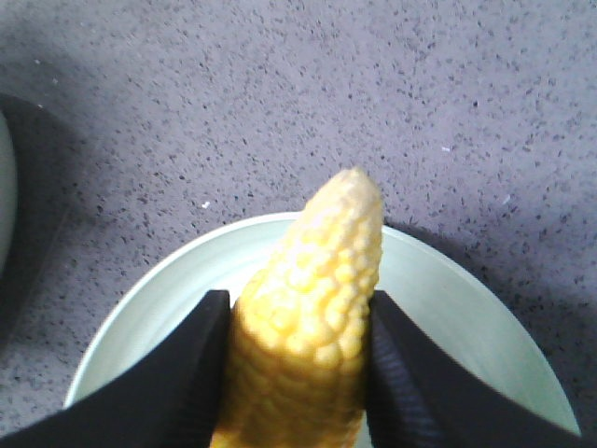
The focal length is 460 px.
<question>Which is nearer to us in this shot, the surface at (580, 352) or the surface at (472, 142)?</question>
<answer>surface at (580, 352)</answer>
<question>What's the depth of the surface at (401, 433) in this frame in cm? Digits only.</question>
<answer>8.1</answer>
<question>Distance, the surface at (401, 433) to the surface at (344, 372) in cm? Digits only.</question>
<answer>2.1</answer>
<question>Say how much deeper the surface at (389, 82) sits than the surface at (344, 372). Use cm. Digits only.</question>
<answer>13.4</answer>
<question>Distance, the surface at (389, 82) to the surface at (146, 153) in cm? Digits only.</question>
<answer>13.6</answer>
